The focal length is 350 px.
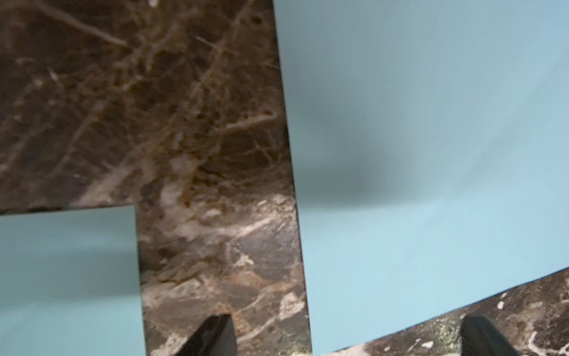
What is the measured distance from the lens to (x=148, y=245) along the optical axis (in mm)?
110

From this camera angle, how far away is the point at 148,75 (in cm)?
8.9

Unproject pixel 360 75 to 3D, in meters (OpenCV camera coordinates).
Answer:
(0.022, -0.028, 0.096)

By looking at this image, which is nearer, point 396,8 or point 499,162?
point 396,8

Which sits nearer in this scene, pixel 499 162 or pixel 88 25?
pixel 88 25

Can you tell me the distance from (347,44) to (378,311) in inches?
3.80

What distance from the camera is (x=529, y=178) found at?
12.4cm

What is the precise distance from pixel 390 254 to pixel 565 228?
3.43 inches

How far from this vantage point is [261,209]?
0.363ft

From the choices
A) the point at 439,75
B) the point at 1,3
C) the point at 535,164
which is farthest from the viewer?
the point at 535,164

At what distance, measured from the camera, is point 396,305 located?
0.456ft

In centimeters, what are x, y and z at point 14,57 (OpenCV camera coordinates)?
(-5.7, -2.5, 8.4)

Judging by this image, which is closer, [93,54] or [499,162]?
[93,54]

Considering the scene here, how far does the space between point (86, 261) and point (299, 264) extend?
2.35 inches

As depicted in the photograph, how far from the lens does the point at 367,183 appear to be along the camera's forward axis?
11.2 cm

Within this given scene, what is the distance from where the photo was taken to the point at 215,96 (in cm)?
9.4

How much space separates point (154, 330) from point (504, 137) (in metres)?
0.131

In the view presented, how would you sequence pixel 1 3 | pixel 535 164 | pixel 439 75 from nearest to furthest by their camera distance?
pixel 1 3
pixel 439 75
pixel 535 164

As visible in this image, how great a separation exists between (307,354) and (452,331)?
6.7cm

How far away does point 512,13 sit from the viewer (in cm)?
9.4

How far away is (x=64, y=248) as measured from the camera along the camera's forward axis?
105 mm

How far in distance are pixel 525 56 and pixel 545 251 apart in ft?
0.291

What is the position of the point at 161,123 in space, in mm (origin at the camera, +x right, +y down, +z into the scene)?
(-30, -14, 95)
